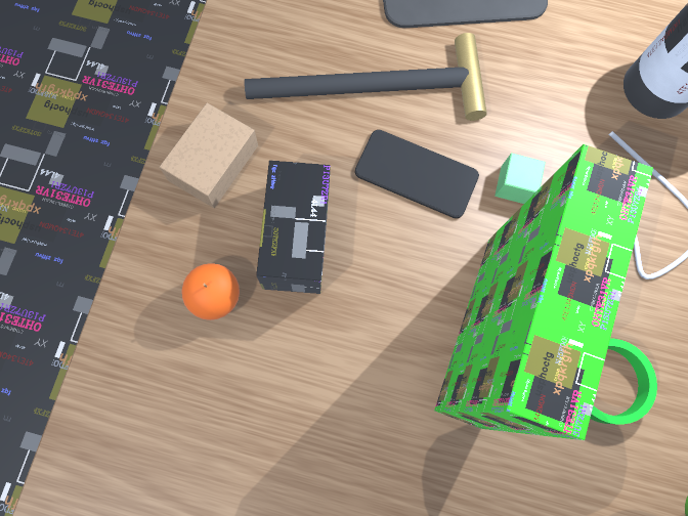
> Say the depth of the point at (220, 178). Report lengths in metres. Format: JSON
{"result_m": 0.677}
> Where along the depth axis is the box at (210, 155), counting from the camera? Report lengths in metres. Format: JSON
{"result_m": 0.682}
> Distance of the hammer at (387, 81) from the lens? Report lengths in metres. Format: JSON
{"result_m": 0.738}
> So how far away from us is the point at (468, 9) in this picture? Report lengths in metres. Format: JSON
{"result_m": 0.785}
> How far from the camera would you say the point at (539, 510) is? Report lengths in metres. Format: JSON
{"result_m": 0.641}
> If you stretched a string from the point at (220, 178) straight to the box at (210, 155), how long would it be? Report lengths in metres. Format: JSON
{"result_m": 0.031}
